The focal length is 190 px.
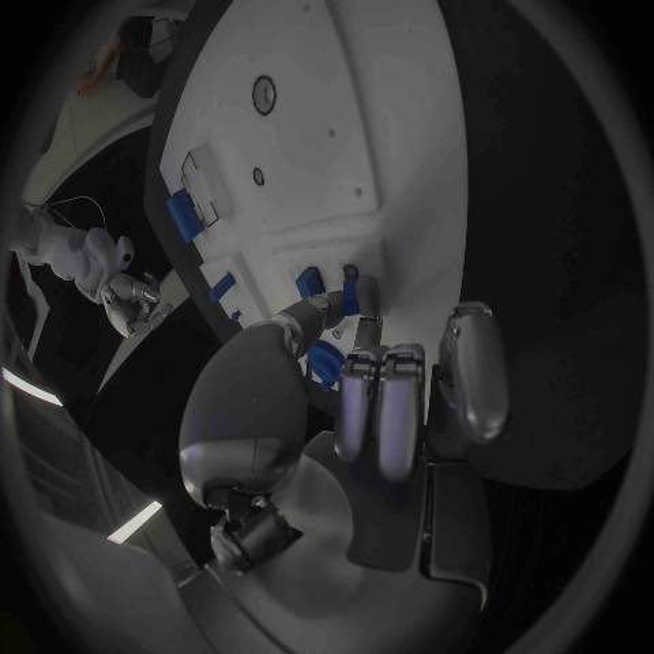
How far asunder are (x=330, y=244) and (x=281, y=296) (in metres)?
0.112

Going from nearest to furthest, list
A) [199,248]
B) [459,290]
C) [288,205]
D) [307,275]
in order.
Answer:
[459,290]
[288,205]
[307,275]
[199,248]

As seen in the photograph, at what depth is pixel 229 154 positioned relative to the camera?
12.7 centimetres

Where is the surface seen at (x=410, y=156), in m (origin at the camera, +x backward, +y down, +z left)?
(-0.076, -0.073, -0.042)

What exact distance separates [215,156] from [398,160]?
0.572 ft

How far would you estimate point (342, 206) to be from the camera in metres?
0.106

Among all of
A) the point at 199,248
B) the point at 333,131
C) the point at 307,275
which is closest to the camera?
the point at 333,131

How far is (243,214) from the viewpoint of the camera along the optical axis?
16.8 cm

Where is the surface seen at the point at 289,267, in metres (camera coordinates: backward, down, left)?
(-0.167, -0.046, 0.038)

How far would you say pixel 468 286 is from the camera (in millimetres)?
104

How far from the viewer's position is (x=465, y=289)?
0.106 m

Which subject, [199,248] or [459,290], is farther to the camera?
[199,248]

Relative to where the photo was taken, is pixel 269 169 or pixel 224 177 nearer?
pixel 269 169

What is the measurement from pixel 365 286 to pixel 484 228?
8.0 cm

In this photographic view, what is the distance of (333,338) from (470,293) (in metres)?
0.149

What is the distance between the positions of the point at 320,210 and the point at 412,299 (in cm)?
8.2

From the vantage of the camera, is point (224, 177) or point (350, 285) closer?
point (350, 285)

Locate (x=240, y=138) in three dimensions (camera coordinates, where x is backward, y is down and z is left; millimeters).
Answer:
(-105, -119, 70)

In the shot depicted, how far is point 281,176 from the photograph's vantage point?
0.367 ft

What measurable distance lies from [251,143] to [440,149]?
126 mm

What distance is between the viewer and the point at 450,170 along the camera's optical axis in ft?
0.229

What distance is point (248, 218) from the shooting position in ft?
0.549

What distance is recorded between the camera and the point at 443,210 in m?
0.083
